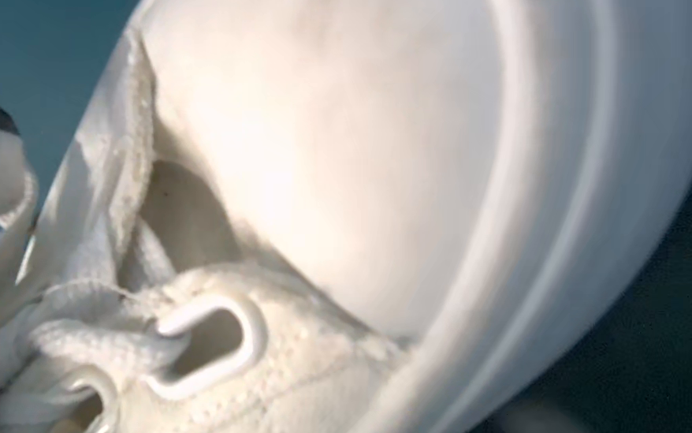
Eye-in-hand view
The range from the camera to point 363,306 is 66 mm.
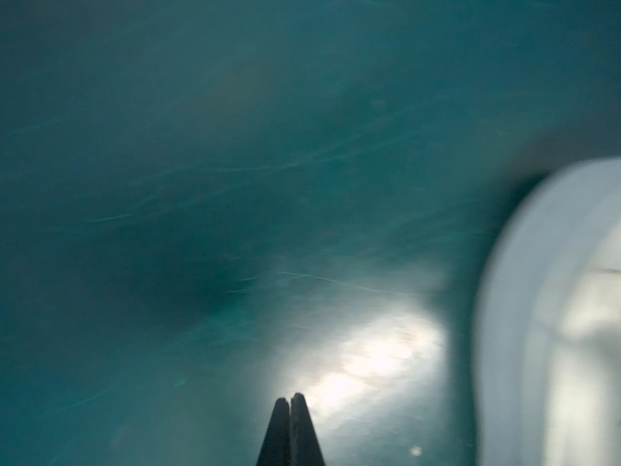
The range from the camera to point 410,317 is 156 mm.
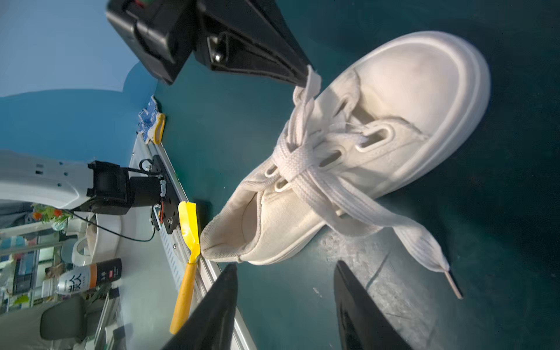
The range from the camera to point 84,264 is 664 mm.
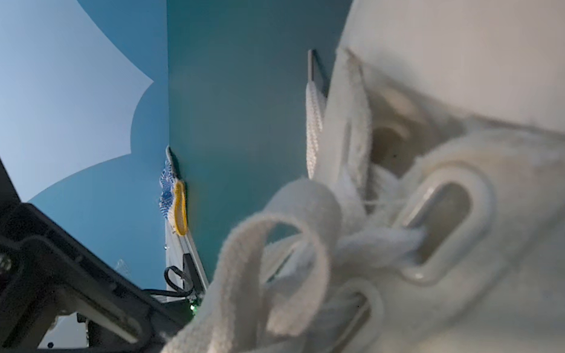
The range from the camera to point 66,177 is 667 mm.
